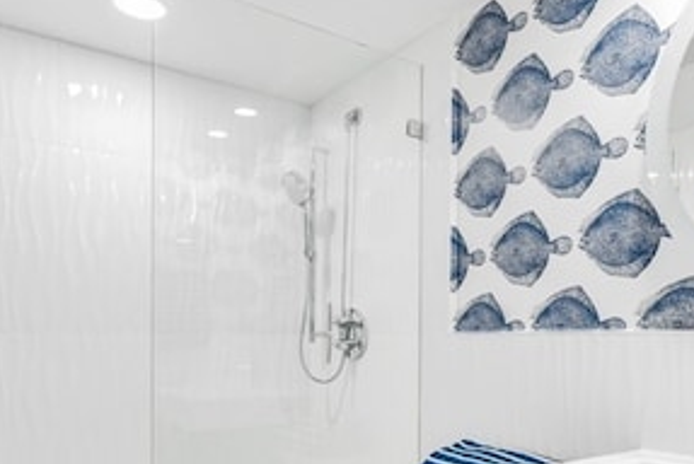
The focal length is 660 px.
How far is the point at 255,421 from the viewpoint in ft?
6.83

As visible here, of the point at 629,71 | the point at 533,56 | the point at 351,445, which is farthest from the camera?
the point at 351,445

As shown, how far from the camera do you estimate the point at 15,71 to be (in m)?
2.53

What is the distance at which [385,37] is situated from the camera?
95.6 inches

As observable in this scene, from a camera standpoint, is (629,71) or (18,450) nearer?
(629,71)

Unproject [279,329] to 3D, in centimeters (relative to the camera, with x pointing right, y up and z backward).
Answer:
(-20, -32, -212)

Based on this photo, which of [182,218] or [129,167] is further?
[129,167]

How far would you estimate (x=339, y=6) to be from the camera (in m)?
2.25

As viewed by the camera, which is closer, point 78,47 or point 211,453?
point 211,453

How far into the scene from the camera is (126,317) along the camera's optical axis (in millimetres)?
2537

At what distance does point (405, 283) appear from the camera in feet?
7.32

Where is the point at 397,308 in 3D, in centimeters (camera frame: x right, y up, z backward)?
(18, -27, -223)

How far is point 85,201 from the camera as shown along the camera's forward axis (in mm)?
2540

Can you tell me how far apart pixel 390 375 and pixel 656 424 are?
101cm

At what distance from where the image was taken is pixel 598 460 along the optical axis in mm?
1286

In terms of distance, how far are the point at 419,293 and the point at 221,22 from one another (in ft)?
3.24

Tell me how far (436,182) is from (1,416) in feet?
5.33

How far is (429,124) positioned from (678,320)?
1.13 metres

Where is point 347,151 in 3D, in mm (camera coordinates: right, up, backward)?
(17, 250, -2303)

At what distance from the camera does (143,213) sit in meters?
2.62

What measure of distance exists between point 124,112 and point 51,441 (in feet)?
3.91

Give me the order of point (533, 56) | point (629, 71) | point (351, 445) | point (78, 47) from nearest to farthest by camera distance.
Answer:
point (629, 71)
point (533, 56)
point (351, 445)
point (78, 47)

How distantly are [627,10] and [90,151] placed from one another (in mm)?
1845
